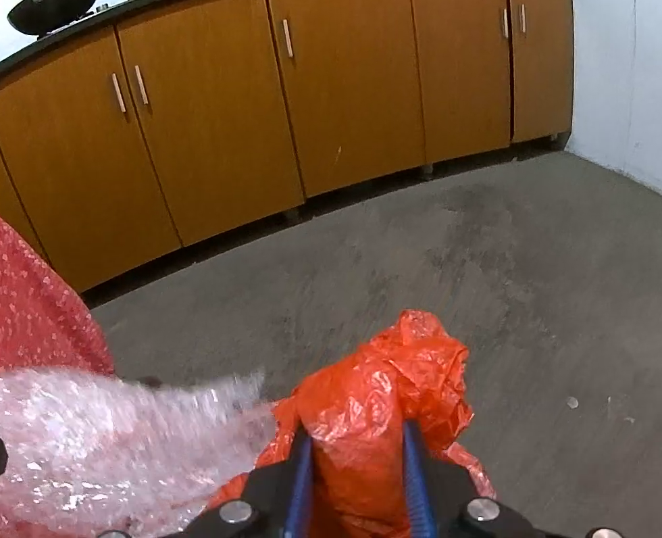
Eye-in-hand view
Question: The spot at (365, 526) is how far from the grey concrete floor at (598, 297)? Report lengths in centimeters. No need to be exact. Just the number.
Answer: 89

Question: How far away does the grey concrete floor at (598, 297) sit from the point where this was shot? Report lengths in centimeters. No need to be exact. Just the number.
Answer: 77

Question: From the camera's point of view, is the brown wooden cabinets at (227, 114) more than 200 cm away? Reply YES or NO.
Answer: NO

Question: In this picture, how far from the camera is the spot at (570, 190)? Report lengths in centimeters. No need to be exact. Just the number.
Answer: 120

